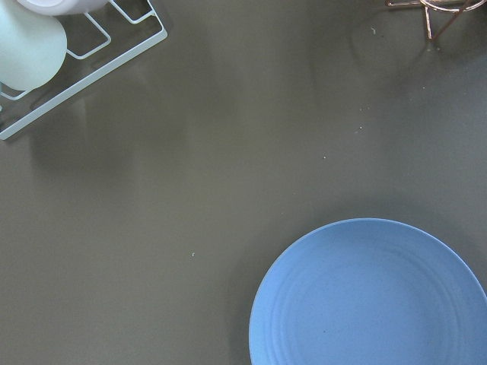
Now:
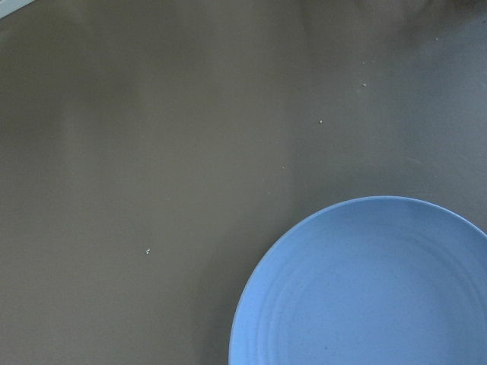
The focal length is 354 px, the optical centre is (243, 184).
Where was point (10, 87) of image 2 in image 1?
[97, 133]
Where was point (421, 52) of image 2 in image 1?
[409, 99]
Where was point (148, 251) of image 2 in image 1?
[193, 254]
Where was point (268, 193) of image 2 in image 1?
[283, 212]
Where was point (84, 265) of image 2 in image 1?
[148, 263]
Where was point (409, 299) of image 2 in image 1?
[393, 299]
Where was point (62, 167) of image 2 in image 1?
[133, 192]
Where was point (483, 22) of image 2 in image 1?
[466, 72]
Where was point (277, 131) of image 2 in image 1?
[290, 165]
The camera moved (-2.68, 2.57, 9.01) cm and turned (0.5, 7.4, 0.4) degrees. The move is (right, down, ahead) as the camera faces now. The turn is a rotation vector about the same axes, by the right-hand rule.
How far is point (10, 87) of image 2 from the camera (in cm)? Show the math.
Match in image 1: (97, 133)
Lens distortion: small
With the camera's turn undone = (97, 133) rotated by (-0.5, -7.4, -0.4) degrees = (40, 134)
Disparity in y = 134 − 87 = 47 px
Pixels from centre = 134 − 184 = -50 px
Depth = (focal length × move down − pixels from centre × move ahead) ÷ disparity = (354 × 2.57 − (-50) × 9.01) ÷ 47 = (909.78 − (-450.5)) ÷ 47 = 1360.28 ÷ 47 = 28.9 cm
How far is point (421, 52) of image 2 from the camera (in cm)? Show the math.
Match in image 1: (409, 99)
Lens distortion: small
With the camera's turn undone = (409, 99) rotated by (-0.5, -7.4, -0.4) degrees = (355, 105)
Disparity in x = 355 − 421 = -66 px
Pixels from centre = 355 − 243 = 112 px
Depth = (focal length × move right − pixels from centre × move ahead) ÷ disparity = (354 × (-2.68) − 112 × 9.01) ÷ (-66) = (-948.72 − 1009.12) ÷ (-66) = -1957.84 ÷ (-66) = 29.7 cm
